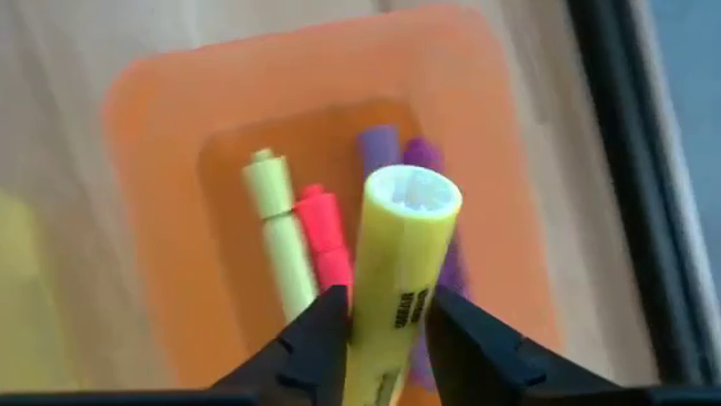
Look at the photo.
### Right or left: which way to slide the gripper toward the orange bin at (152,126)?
left

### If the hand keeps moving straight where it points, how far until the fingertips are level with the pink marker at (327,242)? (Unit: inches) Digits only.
2.4

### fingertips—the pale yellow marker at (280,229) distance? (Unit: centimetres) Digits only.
7.5

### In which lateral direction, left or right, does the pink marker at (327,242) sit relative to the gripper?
left

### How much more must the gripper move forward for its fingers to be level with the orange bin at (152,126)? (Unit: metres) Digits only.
0.091

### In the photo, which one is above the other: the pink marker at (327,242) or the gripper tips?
the pink marker at (327,242)

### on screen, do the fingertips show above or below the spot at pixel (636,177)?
below

